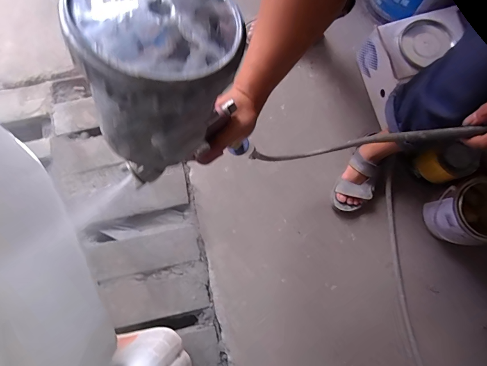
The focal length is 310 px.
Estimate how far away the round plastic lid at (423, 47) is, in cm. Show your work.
Endpoints: (403, 57), (444, 26)
True size ≈ 13.4 cm
Size in pixels = √((444 - 403)² + (57 - 26)²) = 51 px
Distance = focal length × true size / size in pixels = 310 × 13.4 / 51 = 81.5 cm
